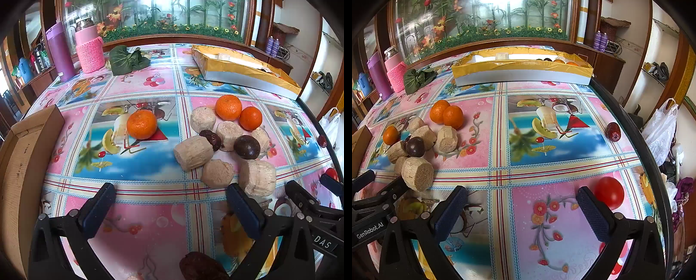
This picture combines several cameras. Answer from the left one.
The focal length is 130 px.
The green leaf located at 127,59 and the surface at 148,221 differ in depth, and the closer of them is the surface at 148,221.
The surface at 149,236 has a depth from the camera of 8.8 cm.
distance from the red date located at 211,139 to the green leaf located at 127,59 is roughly 27.6 cm
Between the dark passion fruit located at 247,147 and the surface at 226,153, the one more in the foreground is the dark passion fruit located at 247,147.
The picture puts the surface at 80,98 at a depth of 20.9 cm.
